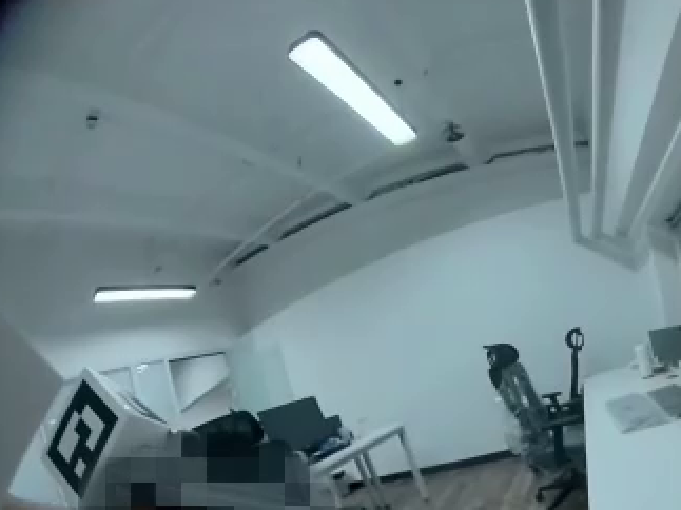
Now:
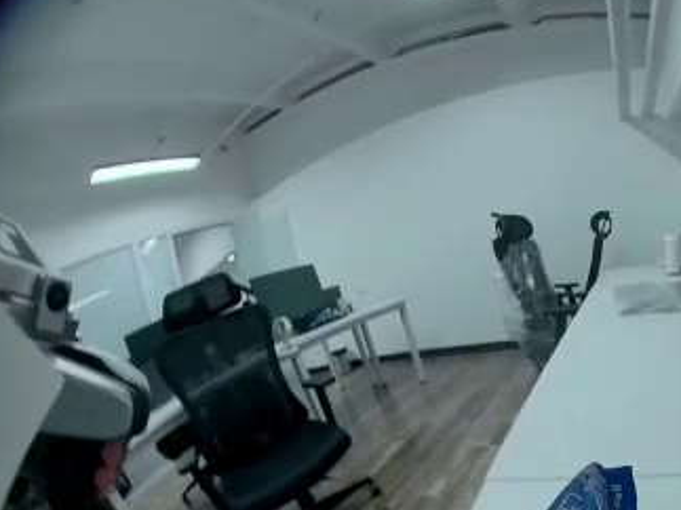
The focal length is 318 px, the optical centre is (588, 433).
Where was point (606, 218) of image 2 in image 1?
[577, 333]
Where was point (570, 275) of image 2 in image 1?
[553, 386]
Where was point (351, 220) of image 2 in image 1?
[343, 350]
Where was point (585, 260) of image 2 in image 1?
[566, 373]
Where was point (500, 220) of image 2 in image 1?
[491, 350]
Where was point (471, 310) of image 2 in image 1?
[463, 428]
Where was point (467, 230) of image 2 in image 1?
[453, 355]
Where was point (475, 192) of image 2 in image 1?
[457, 323]
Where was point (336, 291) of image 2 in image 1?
[337, 421]
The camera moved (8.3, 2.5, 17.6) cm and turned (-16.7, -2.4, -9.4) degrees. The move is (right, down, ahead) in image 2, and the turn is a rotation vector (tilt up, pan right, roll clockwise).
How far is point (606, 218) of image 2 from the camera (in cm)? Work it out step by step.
Match in image 1: (577, 333)
Lens distortion: too large to triangulate
Estimated depth ≈ 205.8 cm
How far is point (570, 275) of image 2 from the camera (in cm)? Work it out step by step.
Match in image 1: (553, 386)
Lens distortion: too large to triangulate
Estimated depth ≈ 276.5 cm
